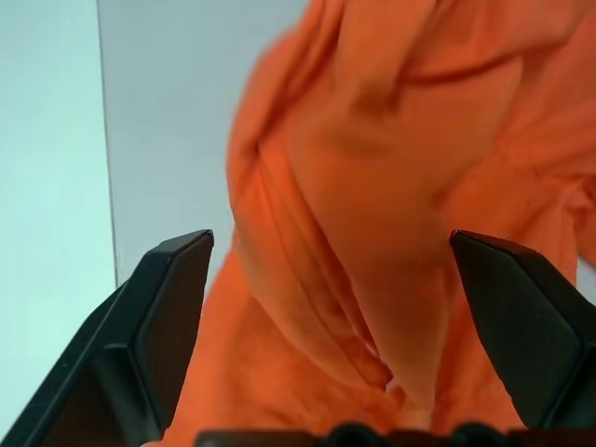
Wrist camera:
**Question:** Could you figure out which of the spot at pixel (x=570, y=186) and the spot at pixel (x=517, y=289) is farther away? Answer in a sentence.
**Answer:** Of the pair the spot at pixel (x=570, y=186) and the spot at pixel (x=517, y=289), the one farther out is the spot at pixel (x=570, y=186).

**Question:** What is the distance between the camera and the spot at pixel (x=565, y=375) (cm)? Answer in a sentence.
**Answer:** The distance between the lens and the spot at pixel (x=565, y=375) is 6.4 cm.

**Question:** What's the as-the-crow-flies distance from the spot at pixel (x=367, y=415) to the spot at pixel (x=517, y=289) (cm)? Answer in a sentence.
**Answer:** The distance of the spot at pixel (x=367, y=415) from the spot at pixel (x=517, y=289) is about 9.4 cm.

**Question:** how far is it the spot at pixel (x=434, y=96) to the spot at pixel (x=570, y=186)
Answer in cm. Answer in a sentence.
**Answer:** The Euclidean distance from the spot at pixel (x=434, y=96) to the spot at pixel (x=570, y=186) measures 7.2 cm.

